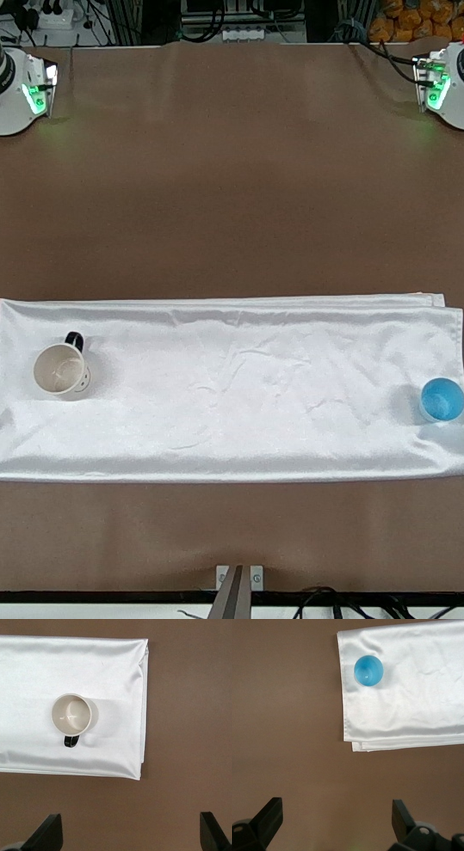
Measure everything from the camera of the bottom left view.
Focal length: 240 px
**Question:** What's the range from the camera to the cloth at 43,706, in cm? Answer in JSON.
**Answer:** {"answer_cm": 63.2}

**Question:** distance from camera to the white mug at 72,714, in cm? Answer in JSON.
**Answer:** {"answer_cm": 62.1}

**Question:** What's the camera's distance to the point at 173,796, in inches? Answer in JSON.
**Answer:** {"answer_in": 23.6}

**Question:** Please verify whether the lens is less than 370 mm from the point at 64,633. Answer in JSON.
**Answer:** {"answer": false}

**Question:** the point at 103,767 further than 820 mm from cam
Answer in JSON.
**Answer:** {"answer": false}

